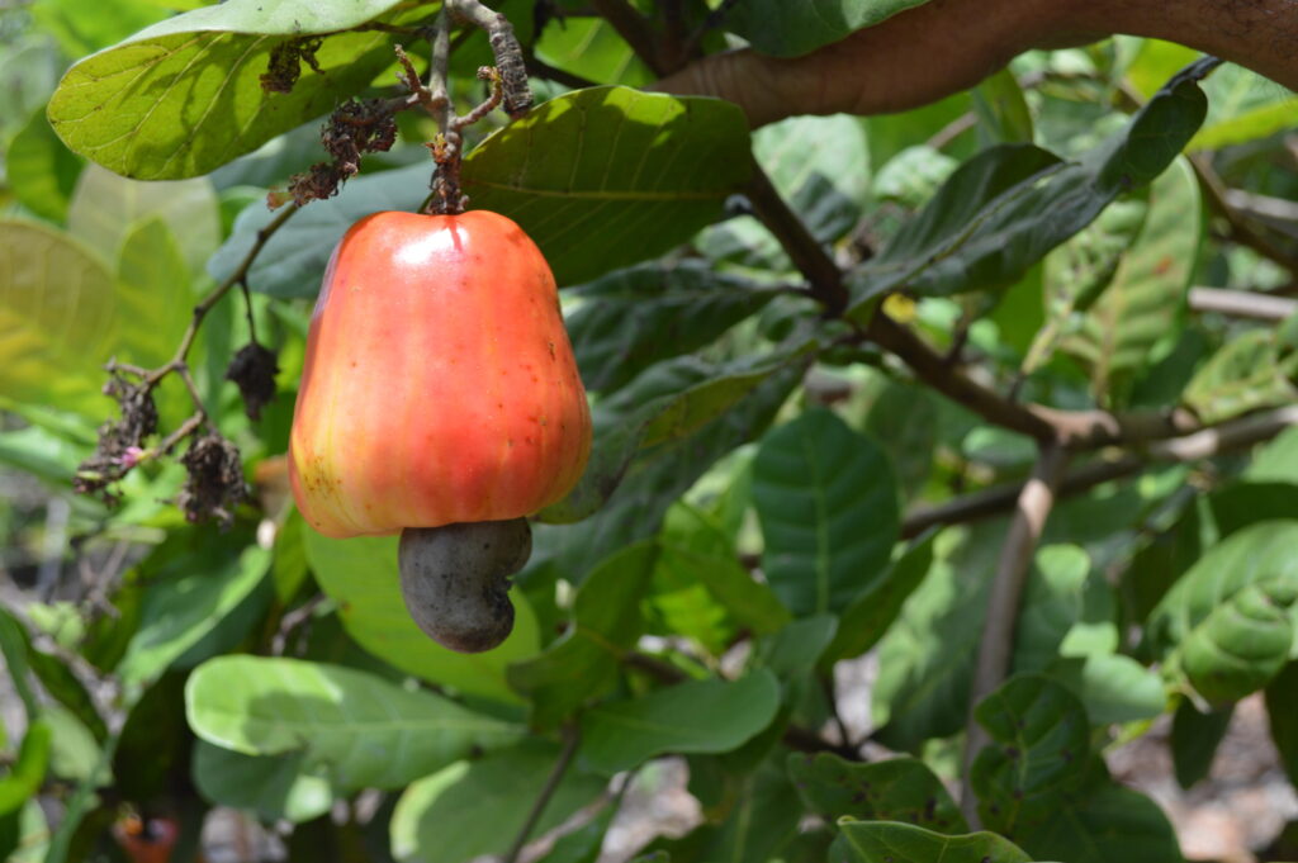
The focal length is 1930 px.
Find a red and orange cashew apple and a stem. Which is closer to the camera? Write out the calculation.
Red and orange cashew apple: at (440, 409), depth ≈ 38.4 cm
Stem: at (1008, 601), depth ≈ 58.3 cm
Compare the depths: 38.4 < 58.3
Closer to the camera: red and orange cashew apple
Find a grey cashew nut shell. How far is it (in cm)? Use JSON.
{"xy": [464, 581], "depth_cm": 39.7}
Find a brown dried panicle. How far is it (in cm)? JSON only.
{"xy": [118, 437], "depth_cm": 48.6}
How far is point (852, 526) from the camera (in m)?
0.606
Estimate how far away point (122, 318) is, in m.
0.631
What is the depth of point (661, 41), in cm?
49.0
